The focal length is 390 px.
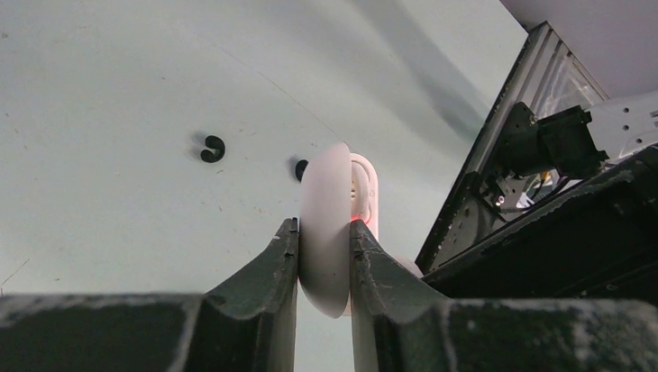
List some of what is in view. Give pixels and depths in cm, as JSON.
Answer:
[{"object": "white oval case", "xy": [326, 186], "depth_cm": 14.0}]

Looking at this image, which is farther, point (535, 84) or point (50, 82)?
point (535, 84)

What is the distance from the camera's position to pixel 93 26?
364 millimetres

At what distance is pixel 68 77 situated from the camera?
1.133 ft

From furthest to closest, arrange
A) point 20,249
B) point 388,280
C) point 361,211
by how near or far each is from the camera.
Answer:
point 20,249 > point 361,211 > point 388,280

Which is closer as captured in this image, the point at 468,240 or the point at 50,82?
the point at 50,82

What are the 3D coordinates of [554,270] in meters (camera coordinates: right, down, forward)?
(0.062, 0.023, 0.105)

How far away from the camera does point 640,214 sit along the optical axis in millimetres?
91

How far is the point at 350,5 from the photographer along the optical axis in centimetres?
50.9

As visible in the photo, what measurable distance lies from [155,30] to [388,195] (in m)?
0.313

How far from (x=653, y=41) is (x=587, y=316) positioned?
0.832 meters

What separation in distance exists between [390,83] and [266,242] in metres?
0.270

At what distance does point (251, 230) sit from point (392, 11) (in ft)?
1.209

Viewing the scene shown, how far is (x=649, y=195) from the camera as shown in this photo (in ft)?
0.288

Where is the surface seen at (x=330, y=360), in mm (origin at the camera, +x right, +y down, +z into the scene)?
(1, 174, 388)

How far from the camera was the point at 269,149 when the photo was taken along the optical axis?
417 millimetres

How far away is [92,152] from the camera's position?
1.122ft

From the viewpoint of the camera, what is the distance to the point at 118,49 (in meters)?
0.369
